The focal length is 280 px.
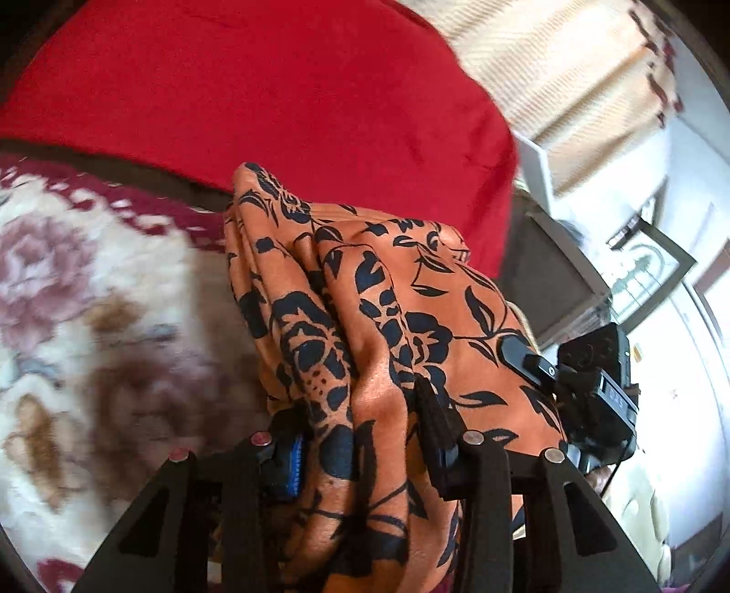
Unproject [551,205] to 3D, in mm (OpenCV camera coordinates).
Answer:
(685, -393, 790)

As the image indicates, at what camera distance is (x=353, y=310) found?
0.340 feet

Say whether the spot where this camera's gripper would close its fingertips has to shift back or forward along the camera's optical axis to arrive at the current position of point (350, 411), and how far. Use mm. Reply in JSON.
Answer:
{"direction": "back", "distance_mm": 44}

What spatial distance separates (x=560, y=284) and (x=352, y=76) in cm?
86.3

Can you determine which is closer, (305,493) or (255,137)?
(305,493)

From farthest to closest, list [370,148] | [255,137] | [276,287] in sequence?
[370,148] > [255,137] > [276,287]

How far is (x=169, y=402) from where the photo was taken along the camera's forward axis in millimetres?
156

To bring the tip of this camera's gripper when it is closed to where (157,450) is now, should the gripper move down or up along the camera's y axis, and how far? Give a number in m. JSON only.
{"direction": "down", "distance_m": 0.055}

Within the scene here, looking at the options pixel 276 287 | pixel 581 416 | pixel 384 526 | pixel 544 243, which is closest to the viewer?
pixel 384 526

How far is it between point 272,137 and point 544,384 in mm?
429

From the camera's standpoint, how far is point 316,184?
400 millimetres

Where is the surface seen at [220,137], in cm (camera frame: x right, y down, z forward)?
(-19.3, -24.0, 28.9)

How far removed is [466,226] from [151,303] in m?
0.625

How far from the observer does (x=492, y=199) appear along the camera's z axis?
598 millimetres

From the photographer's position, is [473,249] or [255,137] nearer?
[255,137]

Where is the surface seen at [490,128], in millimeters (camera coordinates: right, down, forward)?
(305, -442, 510)

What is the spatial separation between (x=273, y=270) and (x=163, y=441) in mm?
146

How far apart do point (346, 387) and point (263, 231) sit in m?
0.072

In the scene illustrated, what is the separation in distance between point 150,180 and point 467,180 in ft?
1.991

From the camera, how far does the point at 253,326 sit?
0.356 feet

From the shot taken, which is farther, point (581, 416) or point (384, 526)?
point (581, 416)

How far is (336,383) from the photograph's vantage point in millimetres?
88

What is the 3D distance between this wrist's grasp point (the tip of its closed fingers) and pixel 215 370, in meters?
0.132

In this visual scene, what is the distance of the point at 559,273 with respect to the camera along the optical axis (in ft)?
2.554

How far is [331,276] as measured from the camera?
0.357ft

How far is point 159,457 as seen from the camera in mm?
128

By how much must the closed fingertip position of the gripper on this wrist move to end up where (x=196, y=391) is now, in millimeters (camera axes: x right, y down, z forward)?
(-122, 23, 44)
